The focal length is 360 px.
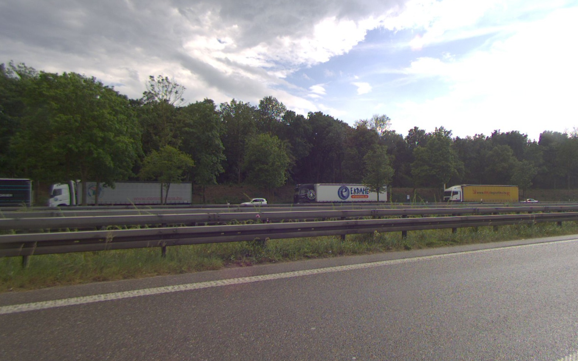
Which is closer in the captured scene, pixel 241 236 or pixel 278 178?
pixel 241 236

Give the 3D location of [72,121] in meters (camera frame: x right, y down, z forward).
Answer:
(-17.35, -4.58, 30.72)

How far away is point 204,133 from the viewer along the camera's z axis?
199 feet

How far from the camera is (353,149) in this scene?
220 ft

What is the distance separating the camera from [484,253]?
788cm

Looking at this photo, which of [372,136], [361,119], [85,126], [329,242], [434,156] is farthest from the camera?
[361,119]

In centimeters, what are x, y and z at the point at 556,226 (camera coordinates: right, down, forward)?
(927, 154, 1194)

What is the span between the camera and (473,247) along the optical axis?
921 centimetres

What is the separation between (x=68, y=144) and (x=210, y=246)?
97.8ft

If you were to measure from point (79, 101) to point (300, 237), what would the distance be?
30.1 m

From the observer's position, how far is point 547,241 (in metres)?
9.22

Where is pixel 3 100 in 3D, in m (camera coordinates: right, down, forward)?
(-37.35, -10.14, 50.83)

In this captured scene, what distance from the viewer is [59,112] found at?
30600mm

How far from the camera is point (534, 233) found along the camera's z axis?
11.0 meters

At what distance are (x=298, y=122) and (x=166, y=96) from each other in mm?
40046

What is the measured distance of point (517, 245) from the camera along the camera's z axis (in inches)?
348

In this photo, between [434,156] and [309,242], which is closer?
[309,242]

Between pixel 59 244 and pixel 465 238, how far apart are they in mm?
9173

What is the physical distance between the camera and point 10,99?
168ft

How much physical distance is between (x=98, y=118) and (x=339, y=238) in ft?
99.5

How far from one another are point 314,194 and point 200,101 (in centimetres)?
2837

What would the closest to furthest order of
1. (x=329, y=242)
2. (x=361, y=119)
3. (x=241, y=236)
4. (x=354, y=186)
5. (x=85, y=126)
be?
(x=241, y=236) < (x=329, y=242) < (x=85, y=126) < (x=354, y=186) < (x=361, y=119)

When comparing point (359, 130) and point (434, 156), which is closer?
point (434, 156)
